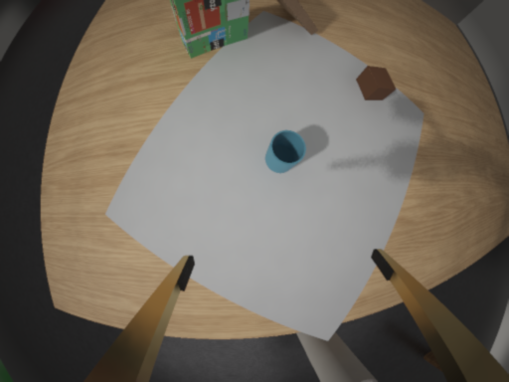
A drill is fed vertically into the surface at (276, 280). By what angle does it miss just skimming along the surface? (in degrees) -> approximately 90°
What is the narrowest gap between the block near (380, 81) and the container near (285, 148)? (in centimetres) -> approximately 15.4 centimeters
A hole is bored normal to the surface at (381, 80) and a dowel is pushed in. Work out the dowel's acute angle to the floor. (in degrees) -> approximately 89°
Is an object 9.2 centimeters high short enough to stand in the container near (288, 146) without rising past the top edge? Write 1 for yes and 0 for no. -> 0
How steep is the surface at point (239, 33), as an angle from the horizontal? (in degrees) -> approximately 90°
